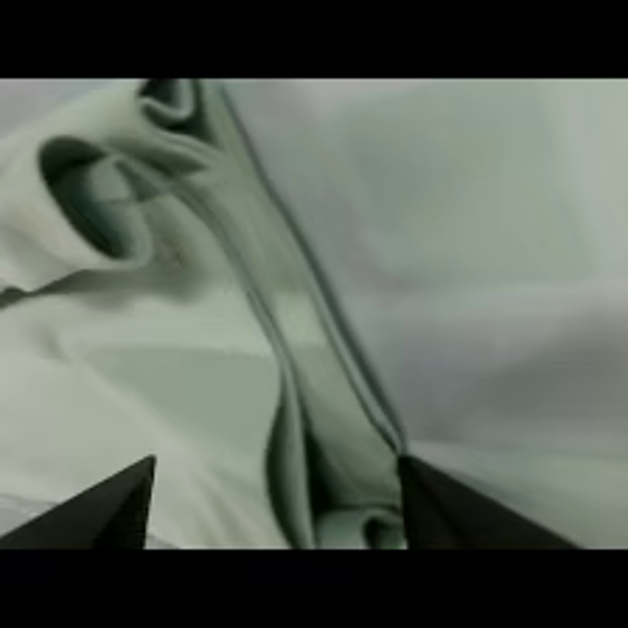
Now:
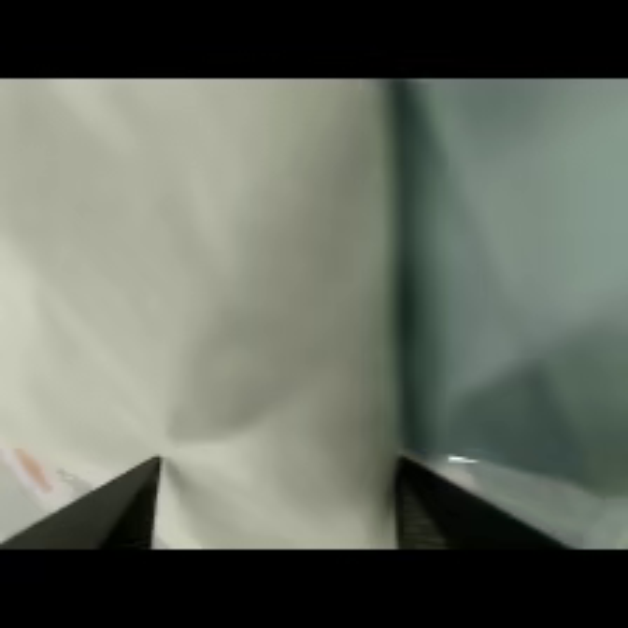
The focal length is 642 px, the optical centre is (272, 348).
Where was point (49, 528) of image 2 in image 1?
on the gripper
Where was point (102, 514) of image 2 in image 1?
on the gripper
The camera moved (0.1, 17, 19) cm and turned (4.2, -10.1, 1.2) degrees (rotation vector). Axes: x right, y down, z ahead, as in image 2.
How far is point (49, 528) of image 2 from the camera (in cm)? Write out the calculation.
In image 1: it moves with the camera, so can't triangulate
Depth ≈ 14.0 cm
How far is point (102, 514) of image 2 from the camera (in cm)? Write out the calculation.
In image 1: it moves with the camera, so can't triangulate
Depth ≈ 14.8 cm
